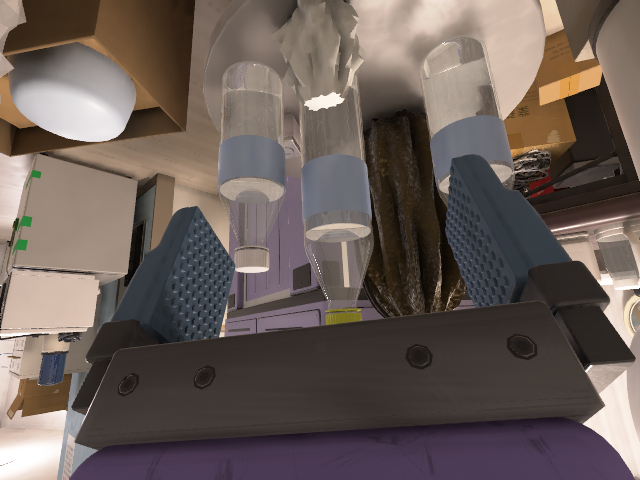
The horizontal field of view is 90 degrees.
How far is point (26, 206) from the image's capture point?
140.2 centimetres

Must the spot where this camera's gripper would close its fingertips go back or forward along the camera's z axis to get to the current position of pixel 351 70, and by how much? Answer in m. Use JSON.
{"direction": "forward", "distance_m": 0.123}

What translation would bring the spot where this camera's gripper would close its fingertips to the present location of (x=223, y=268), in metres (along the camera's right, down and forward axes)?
(-0.044, 0.021, 0.007)

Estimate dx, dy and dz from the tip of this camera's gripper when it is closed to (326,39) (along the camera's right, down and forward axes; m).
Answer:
(0.002, -0.147, 0.117)

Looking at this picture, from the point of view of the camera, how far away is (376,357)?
6.1 centimetres

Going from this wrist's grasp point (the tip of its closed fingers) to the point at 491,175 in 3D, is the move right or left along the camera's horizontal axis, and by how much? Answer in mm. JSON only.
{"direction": "right", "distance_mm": 50}

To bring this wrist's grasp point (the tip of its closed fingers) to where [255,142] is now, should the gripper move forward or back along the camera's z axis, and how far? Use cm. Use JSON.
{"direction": "forward", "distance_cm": 16.7}

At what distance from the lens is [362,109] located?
16.06 inches

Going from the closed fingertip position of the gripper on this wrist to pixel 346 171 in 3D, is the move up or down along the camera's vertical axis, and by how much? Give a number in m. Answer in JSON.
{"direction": "up", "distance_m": 0.053}

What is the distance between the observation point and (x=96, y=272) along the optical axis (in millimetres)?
1552

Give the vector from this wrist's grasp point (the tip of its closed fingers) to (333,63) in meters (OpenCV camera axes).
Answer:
(0.008, -0.127, 0.115)

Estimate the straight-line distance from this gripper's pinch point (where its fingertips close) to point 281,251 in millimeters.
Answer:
657

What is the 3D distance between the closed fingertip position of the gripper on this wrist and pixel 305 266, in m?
0.483

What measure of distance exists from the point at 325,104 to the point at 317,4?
75 mm

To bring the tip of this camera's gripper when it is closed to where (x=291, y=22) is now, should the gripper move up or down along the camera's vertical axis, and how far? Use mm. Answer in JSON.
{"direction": "up", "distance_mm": 171}

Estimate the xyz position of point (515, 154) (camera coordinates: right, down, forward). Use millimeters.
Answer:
(714, -312, 1170)

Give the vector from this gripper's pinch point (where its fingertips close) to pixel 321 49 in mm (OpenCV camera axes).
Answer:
(-2, -140, 118)

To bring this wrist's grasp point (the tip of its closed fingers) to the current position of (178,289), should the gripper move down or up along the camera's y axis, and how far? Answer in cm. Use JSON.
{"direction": "down", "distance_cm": 2.4}

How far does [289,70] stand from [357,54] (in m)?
0.059

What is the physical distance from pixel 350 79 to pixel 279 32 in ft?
0.235
